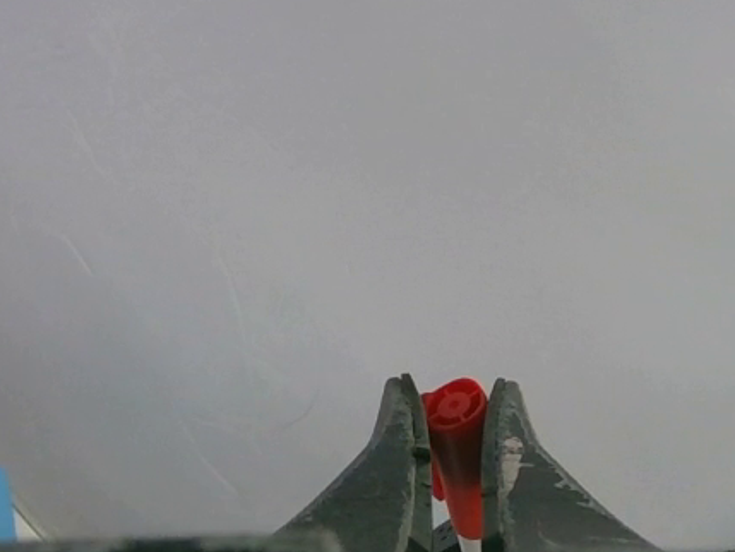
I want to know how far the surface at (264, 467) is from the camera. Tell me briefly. It's about 75.7cm away.
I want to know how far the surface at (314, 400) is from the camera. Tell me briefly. It's about 74.2cm away.
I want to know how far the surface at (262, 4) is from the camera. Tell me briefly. It's about 70.6cm away.
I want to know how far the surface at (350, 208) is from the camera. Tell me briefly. It's about 71.6cm away.
